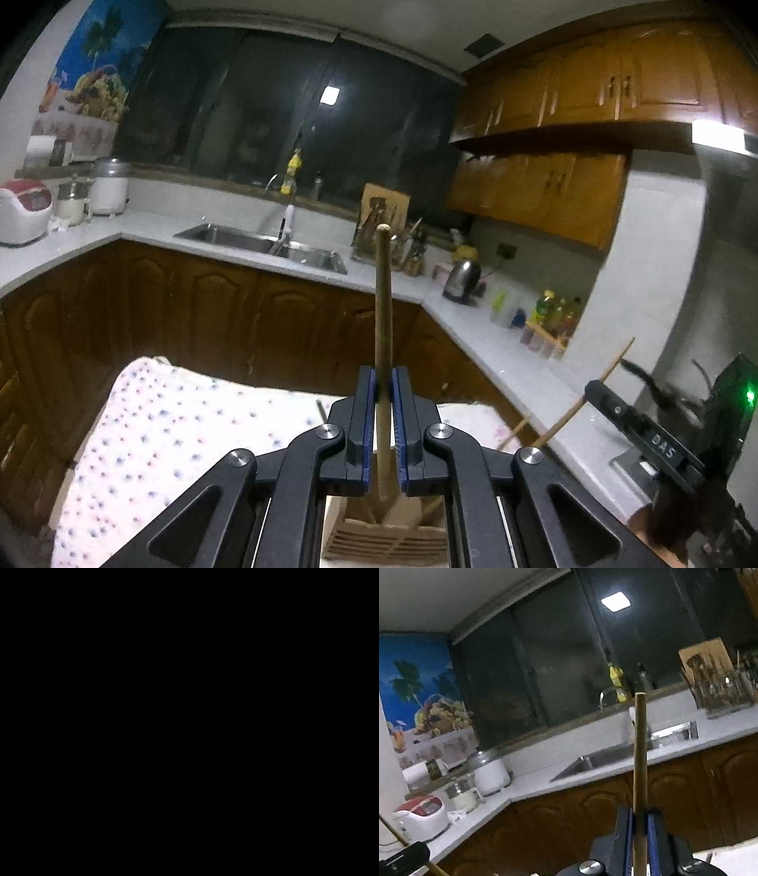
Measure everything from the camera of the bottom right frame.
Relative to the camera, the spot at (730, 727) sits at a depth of 1.1 metres.
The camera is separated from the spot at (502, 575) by 1.9 metres.
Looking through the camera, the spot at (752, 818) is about 1.0 metres away.
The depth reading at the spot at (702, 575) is 1.5 metres.
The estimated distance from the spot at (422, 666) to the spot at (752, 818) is 2.5 metres.
